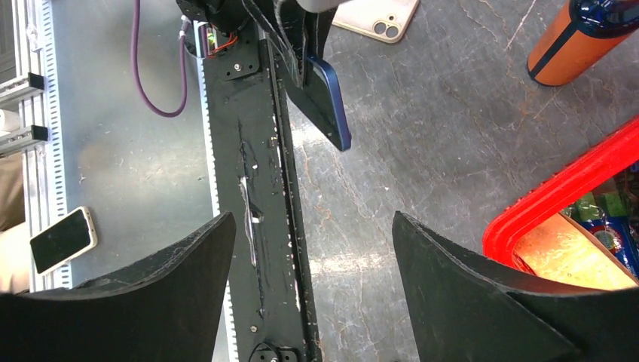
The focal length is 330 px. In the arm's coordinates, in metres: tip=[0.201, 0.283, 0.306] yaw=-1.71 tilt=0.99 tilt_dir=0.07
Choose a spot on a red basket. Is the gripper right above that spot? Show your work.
Red basket: at (613, 154)
Going straight down, the gripper lands at: (385, 209)
Gap right in the picture ~ 0.137 m
Gap up in the picture ~ 0.029 m
Picture right, in the arm's axes = (cos(yaw), sin(yaw)) = (cos(-1.71), sin(-1.71)) = (-0.139, -0.990)
Picture up, in the arm's axes = (-sin(yaw), cos(yaw)) = (0.990, -0.139)
Move = gap right * picture right + gap up * picture up = 0.137 * (-0.139, -0.990) + 0.029 * (0.990, -0.139) = (0.010, -0.140) m
Goal = tip + move = (0.201, 0.283) + (0.010, -0.140) = (0.211, 0.143) m
Length of the move = sqrt(0.010**2 + (-0.140)**2) = 0.140 m
Lined up (within 0.02 m)? 0.140 >= 0.02, so no
